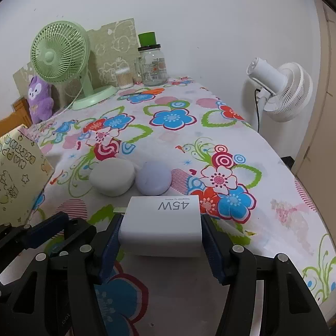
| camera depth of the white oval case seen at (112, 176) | 162mm |
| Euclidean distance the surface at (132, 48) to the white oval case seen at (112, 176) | 573mm |
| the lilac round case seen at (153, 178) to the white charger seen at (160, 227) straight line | 70mm |
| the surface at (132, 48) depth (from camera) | 474mm |
